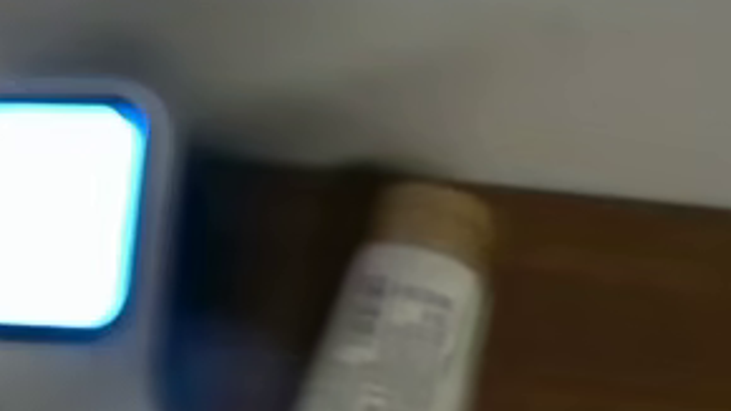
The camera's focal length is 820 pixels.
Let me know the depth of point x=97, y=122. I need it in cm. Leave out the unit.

29.8

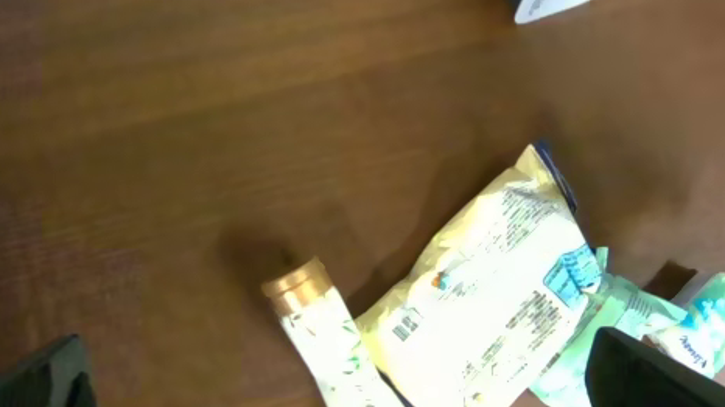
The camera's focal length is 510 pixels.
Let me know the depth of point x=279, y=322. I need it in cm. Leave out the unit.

38.1

